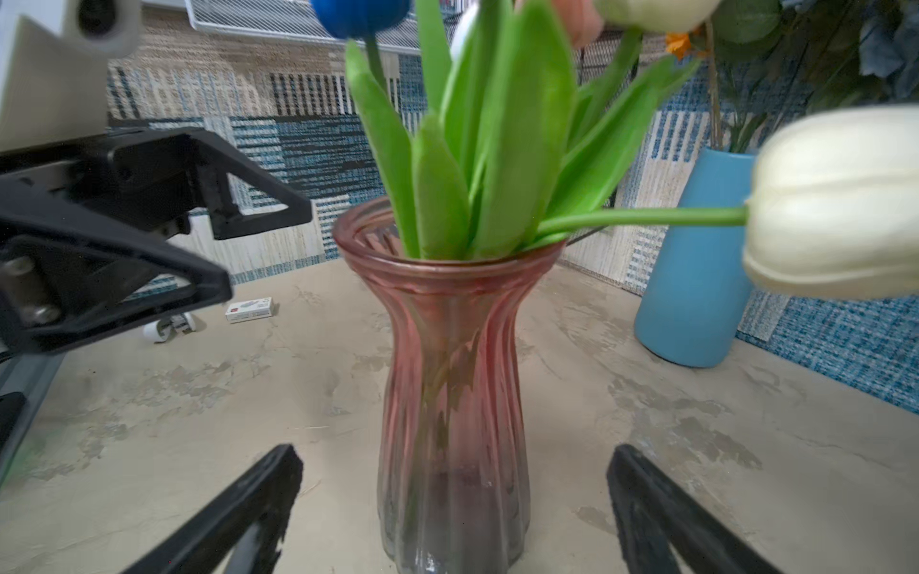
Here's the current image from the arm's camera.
If you walked around to the far side and faced the camera, would the pink vase located at (454, 479) be on your left or right relative to the white tulip located at (834, 200)? right
If you set aside whichever of the white tulip located at (834, 200) and the pink vase located at (454, 479) is farther from the camera, is the white tulip located at (834, 200) what remains? yes
Which is horizontally closer to the image's right edge, the blue vase located at (694, 302) or the pink vase located at (454, 479)? the blue vase
Suppose a laser rangefinder on the camera measures both. Which reflection returns sooner, the blue vase located at (694, 302) or the white tulip located at (834, 200)? the white tulip
Of the statements the pink vase located at (454, 479) is nearer or the blue vase located at (694, 302) is nearer, regarding closeness to the lens, which one holds? the pink vase is nearer
If the blue vase located at (694, 302) were pushed directly away from the centre of the photo, which way would it move in the image, right or left? right
